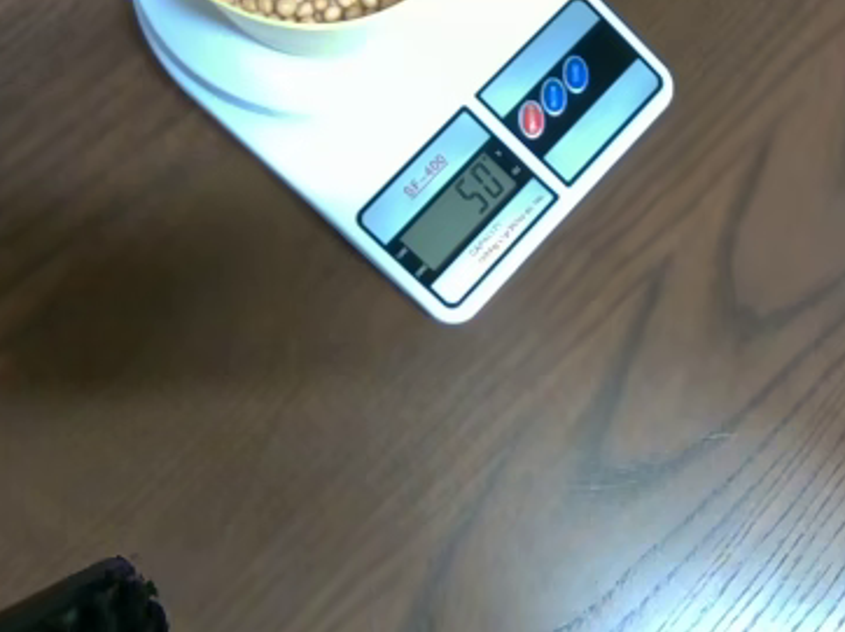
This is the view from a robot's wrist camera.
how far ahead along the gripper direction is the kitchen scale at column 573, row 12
Approx. 289 mm.
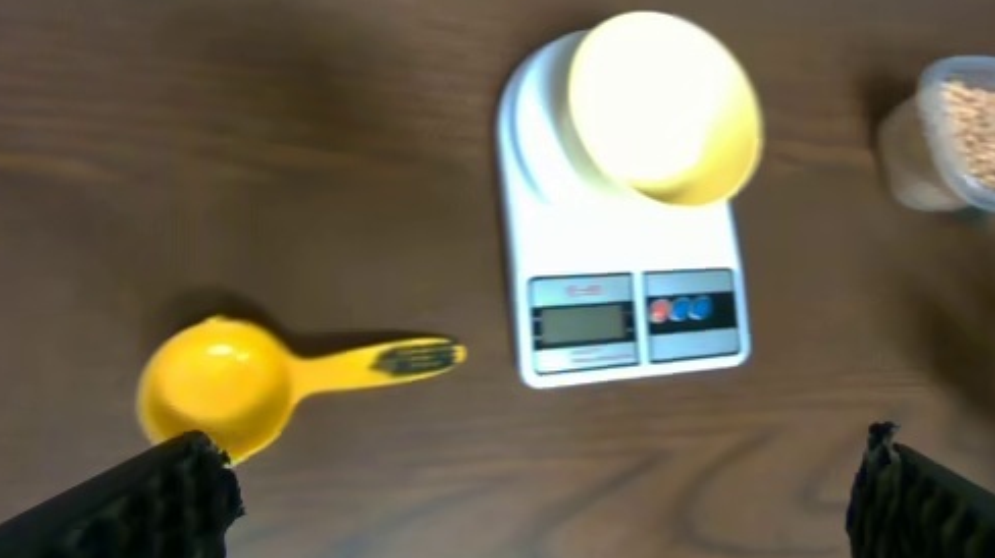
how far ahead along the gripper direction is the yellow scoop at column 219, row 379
Approx. 182 mm.
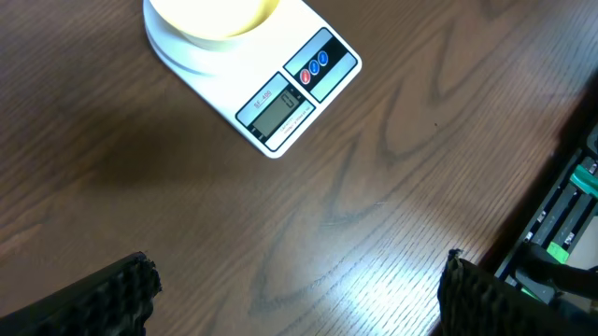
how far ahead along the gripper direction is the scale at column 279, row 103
Approx. 243 mm.
